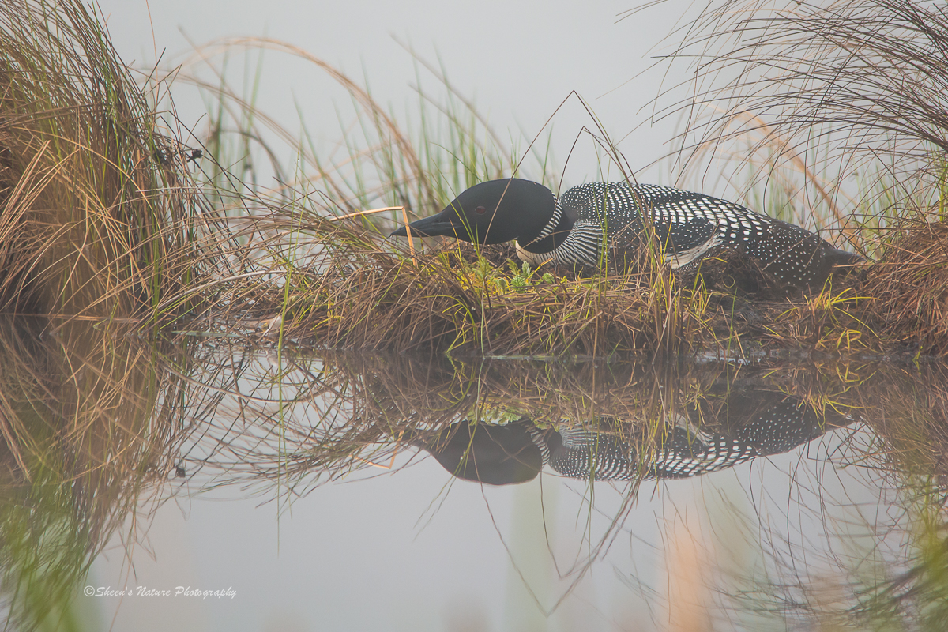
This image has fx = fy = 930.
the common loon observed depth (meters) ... 1.40
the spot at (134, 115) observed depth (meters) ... 1.29
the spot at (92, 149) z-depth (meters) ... 1.24
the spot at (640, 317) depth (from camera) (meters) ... 1.16
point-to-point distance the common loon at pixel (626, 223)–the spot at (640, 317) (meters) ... 0.28
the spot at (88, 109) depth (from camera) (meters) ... 1.25
